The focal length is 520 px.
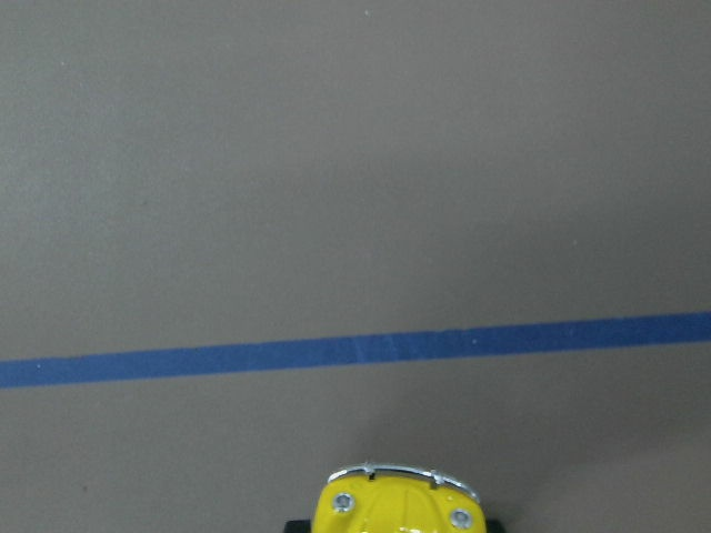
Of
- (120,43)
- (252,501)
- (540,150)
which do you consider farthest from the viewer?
(120,43)

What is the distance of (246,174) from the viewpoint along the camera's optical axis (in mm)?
204

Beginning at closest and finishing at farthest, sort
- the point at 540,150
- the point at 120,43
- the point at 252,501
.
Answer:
the point at 252,501 → the point at 540,150 → the point at 120,43

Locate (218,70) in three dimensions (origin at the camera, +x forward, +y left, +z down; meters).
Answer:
(0.216, 0.058, -0.083)

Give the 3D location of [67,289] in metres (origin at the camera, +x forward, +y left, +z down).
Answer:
(0.199, 0.112, 0.008)

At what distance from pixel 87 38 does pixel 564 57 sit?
0.203 metres

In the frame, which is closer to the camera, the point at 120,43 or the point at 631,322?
the point at 631,322

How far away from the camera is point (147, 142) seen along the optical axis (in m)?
0.211

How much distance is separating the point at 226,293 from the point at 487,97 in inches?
5.01

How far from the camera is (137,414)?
18.6 cm

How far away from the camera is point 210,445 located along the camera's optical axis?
182mm

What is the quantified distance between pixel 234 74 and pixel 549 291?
6.00 inches

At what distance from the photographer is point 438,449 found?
175 mm

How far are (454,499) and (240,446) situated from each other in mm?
79

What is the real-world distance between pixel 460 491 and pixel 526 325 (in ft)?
0.212

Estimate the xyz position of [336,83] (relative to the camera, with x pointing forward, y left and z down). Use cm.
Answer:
(21.1, 0.8, -7.6)

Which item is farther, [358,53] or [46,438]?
[358,53]

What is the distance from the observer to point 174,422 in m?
0.184

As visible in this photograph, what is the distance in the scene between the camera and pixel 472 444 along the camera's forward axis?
17.5 cm

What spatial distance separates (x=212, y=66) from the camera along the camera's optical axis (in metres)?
0.217

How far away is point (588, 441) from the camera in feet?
0.565

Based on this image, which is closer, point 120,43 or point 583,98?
point 583,98
